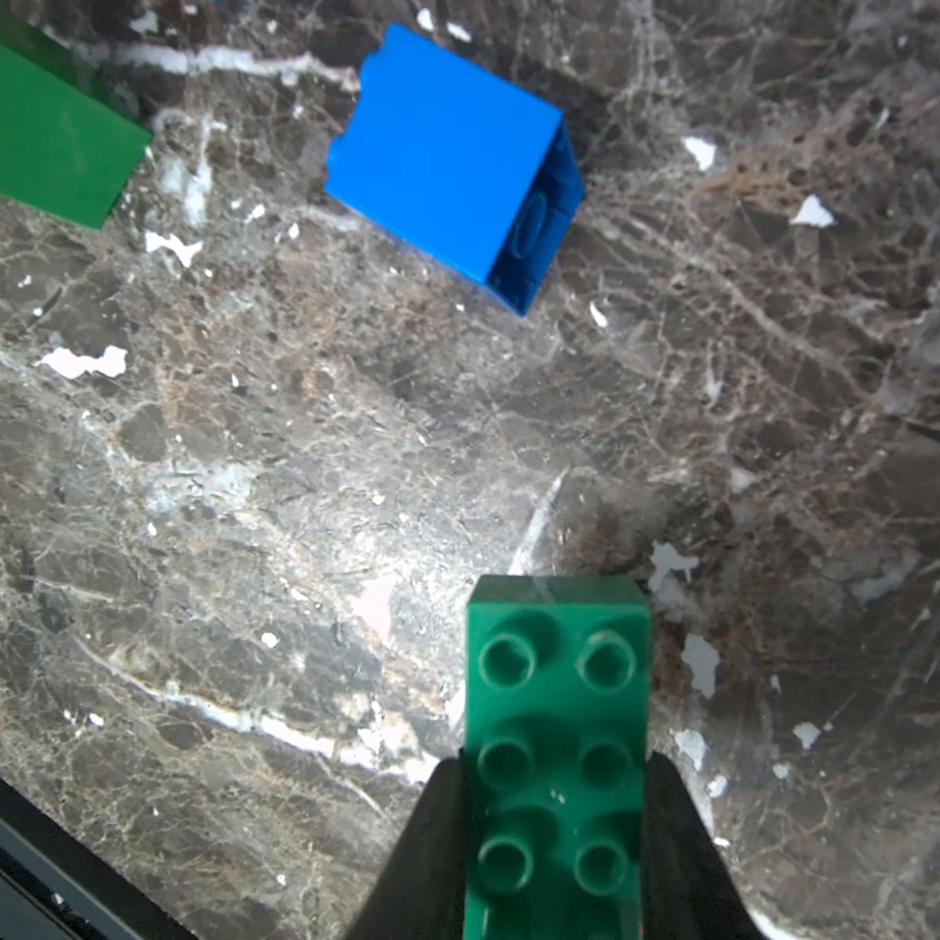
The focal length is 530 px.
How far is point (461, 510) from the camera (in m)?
0.139
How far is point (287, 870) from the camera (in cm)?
16.0
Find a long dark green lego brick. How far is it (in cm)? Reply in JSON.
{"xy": [560, 634], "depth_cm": 9.1}
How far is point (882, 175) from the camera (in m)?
0.113
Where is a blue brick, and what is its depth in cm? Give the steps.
Pixel: (450, 161)
Endpoints: (353, 114), (568, 227)
Size in pixels = sqrt((568 - 353)**2 + (227 - 114)**2) = 243 px
Physical size ~ 4.9 cm
Distance = focal length * physical size / size in pixels = 530 * 4.9 / 243 = 10.7 cm
